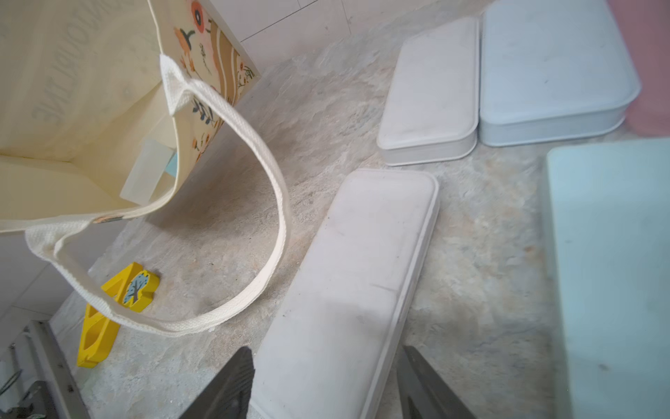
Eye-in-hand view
How far into the scene is the surface at <577, 391>, counting from the camera?
(A) 29.5 cm
(B) 50.2 cm
(C) 17.3 cm
(D) 10.2 cm
D
Now find how far the surface at <229, 189> is from the surface at <252, 182>.
(A) 5.1 cm
(B) 2.5 cm
A
Is the surface at <252, 226> at a shallower depth than the surface at <252, 182>?
(A) No
(B) Yes
B
Which is further off, the surface at <229, 189> or the surface at <500, 233>?
(A) the surface at <500, 233>
(B) the surface at <229, 189>
B
Depth reading at the surface at <542, 169>?
(A) 8.2 cm
(B) 4.1 cm
(C) 16.6 cm
C
Determine the distance from the surface at <542, 169> to the surface at <577, 391>.
(A) 12.9 cm
(B) 5.0 cm
(C) 8.0 cm
(D) 20.7 cm
A
